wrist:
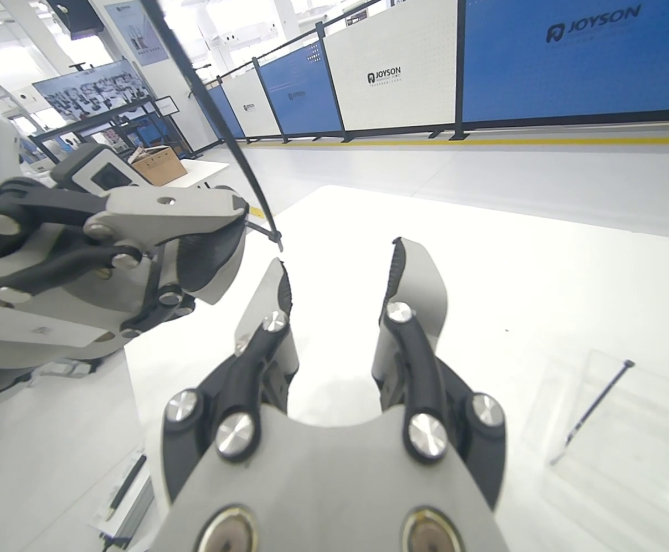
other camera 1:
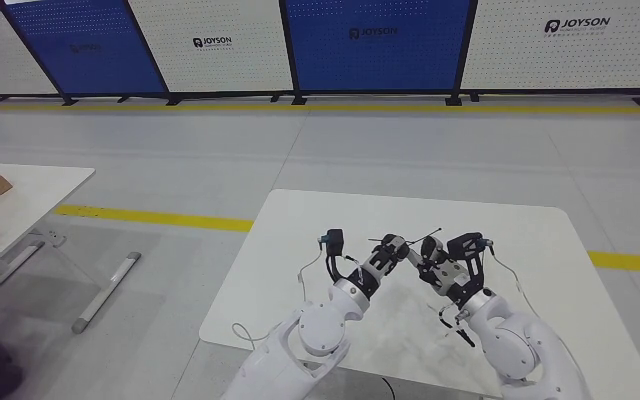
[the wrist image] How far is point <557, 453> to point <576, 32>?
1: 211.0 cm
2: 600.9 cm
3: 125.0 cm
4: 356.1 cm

1

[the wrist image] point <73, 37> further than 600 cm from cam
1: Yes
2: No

2

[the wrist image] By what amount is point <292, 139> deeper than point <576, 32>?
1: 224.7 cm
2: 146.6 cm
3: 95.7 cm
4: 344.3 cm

1

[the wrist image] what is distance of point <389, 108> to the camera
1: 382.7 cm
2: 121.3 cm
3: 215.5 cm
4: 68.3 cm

3

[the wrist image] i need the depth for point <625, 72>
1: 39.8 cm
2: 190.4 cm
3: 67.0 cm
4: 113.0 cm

4

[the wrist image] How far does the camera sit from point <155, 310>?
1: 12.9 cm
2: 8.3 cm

1

